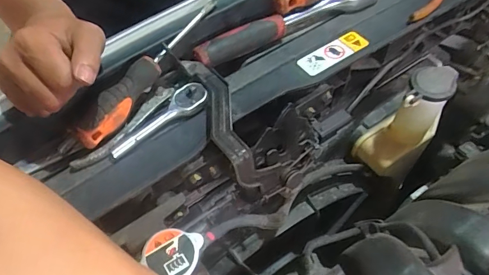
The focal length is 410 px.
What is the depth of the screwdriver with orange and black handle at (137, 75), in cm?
39.9
